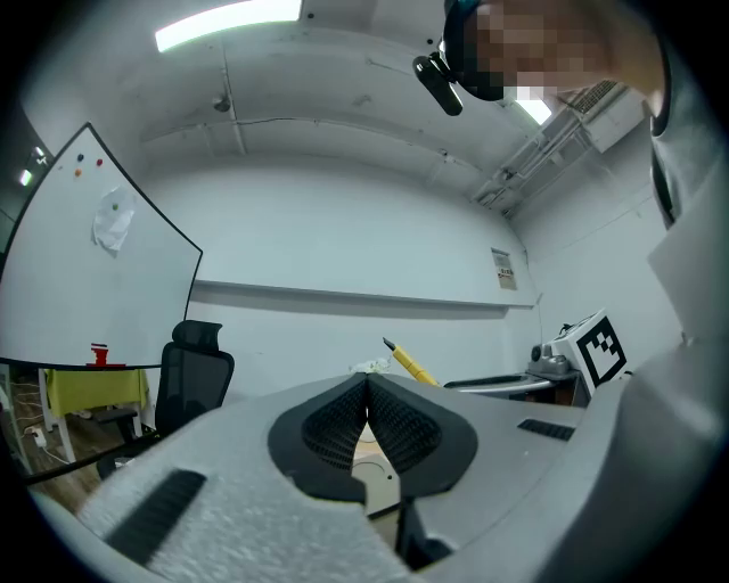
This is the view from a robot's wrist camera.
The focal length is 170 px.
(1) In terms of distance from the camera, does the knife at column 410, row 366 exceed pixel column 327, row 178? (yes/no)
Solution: no
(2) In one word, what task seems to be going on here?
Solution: Grasping
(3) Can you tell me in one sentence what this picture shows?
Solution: A fisheye view past a gripper's black jaws shows a white-walled room with a whiteboard, a black office chair, a yellow tool with a dark tip, and a person partly visible at the upper right.
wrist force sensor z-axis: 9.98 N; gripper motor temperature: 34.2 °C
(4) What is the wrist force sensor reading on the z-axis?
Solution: 9.98 N
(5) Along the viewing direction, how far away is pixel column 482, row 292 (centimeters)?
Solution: about 164 cm
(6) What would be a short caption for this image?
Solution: Gripper's view of a white-walled room
